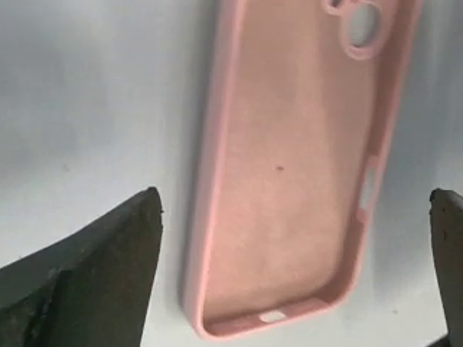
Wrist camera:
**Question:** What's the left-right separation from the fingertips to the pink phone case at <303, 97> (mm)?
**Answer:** 3 to the right

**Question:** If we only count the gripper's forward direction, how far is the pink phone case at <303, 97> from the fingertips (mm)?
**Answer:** 59

